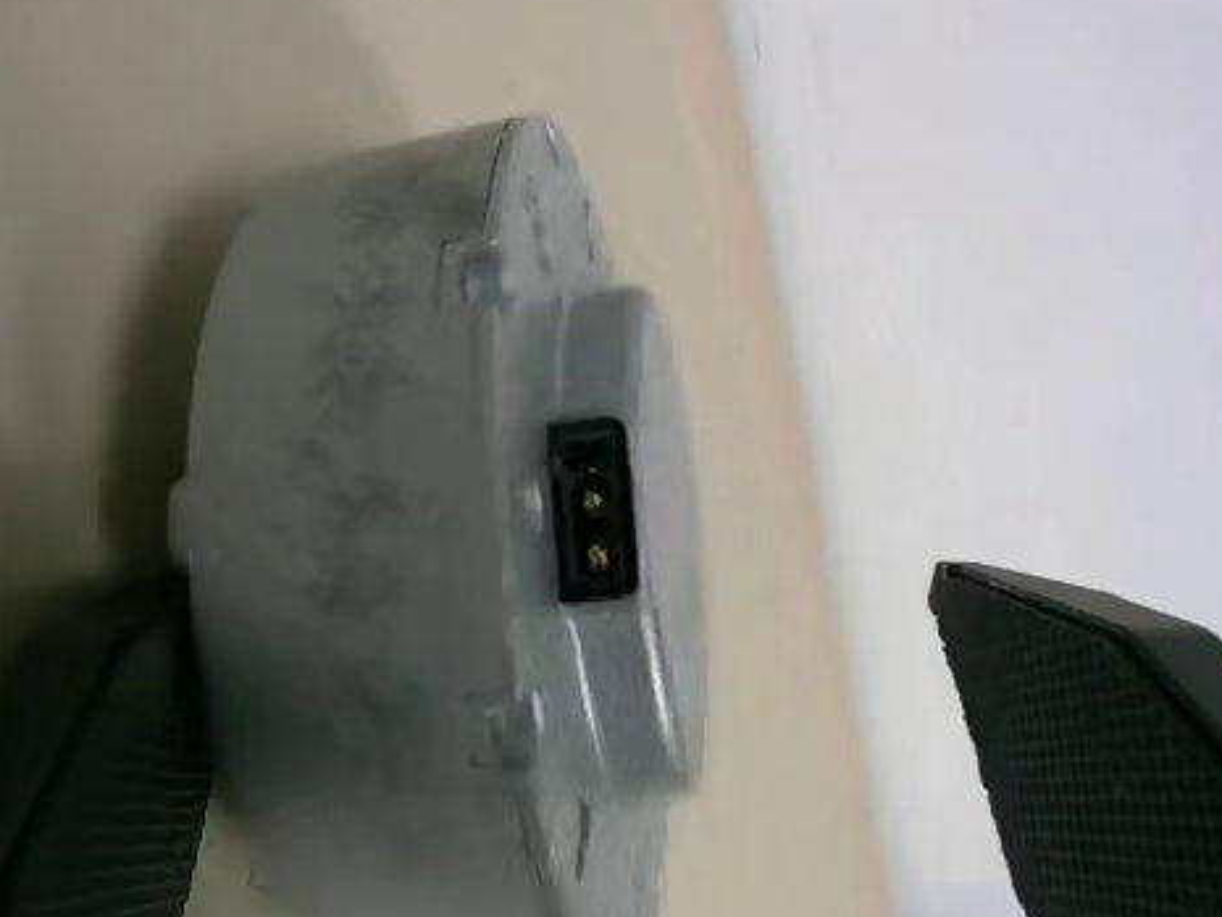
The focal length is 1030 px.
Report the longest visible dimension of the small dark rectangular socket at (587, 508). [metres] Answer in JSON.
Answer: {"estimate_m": 0.014}
